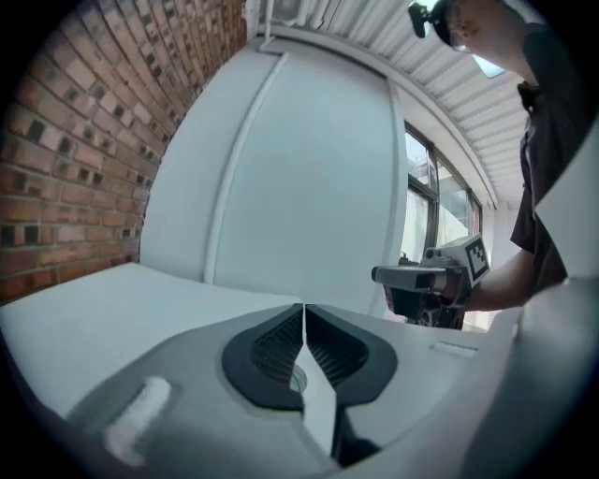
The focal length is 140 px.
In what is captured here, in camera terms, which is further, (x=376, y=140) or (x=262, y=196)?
(x=376, y=140)

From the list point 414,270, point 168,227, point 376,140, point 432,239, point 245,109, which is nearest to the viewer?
point 414,270

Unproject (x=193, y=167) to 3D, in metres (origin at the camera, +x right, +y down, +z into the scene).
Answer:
(-0.486, -0.310, 0.516)

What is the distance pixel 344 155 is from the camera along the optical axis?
2.237 feet

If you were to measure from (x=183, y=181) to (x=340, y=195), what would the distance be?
0.741m

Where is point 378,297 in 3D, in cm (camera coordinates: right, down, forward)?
(45.0, 35.9, 72.3)

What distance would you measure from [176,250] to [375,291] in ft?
3.409

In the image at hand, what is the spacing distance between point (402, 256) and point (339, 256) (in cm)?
90.3

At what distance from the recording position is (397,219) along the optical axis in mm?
728

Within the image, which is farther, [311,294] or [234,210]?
[311,294]

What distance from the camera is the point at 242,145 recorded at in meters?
0.556

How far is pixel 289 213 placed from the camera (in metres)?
0.622

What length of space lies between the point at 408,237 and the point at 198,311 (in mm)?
1649

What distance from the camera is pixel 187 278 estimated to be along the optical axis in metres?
0.518

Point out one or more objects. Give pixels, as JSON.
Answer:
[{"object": "tape", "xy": [298, 380]}]

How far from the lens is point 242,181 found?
1.879 feet

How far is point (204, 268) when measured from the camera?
0.527 meters

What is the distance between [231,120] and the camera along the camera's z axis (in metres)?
0.547
